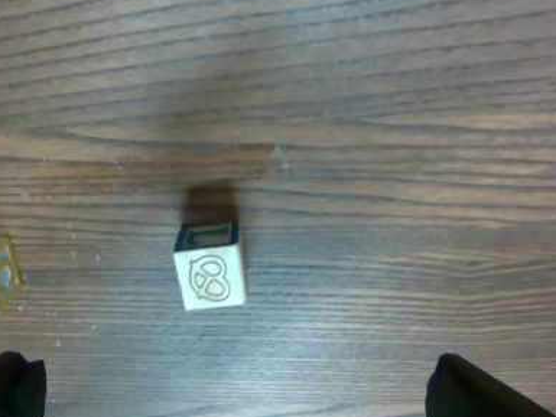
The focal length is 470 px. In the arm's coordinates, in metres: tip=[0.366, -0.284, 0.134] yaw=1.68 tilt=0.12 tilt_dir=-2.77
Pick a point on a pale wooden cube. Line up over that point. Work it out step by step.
Pale wooden cube: at (208, 244)
Going straight down, the gripper lands at: (226, 189)
Error right in the image ~ -0.007 m
Error up in the image ~ -0.018 m
Image right, in the arm's axes = (cos(yaw), sin(yaw)) = (cos(1.68), sin(1.68)) = (-0.109, 0.994)
Image up, in the arm's axes = (-sin(yaw), cos(yaw)) = (-0.994, -0.109)
Move = error right * image right + error up * image up = -0.007 * (-0.109, 0.994) + (-0.018) * (-0.994, -0.109) = (0.019, -0.005) m
Target = tip + move = (0.366, -0.284) + (0.019, -0.005) = (0.385, -0.289) m
Distance to move = sqrt(0.019**2 + (-0.005)**2) = 0.01965 m
Already lined up (within 0.02 m)? 0.01965 < 0.02, so yes
